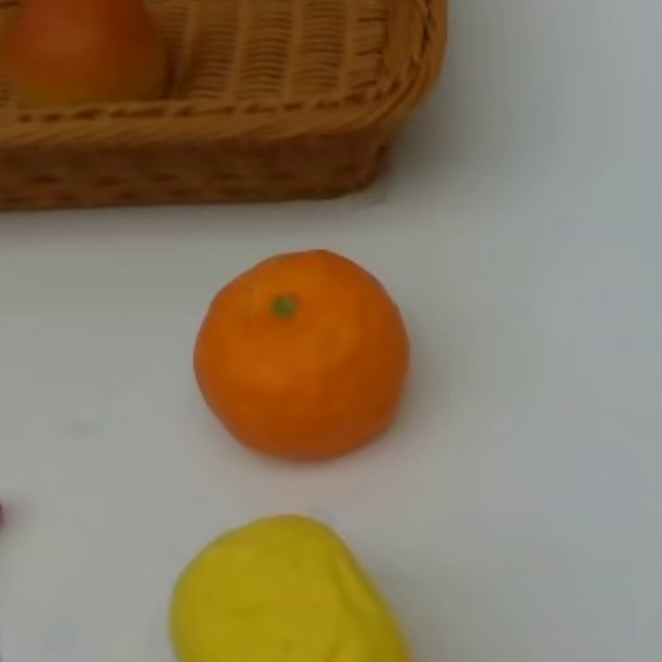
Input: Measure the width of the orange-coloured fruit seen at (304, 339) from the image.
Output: About 70 millimetres
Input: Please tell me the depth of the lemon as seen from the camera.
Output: About 346 millimetres
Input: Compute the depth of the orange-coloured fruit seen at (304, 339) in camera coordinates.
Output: About 418 millimetres
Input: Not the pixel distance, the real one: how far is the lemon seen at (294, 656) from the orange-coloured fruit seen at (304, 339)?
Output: About 110 millimetres
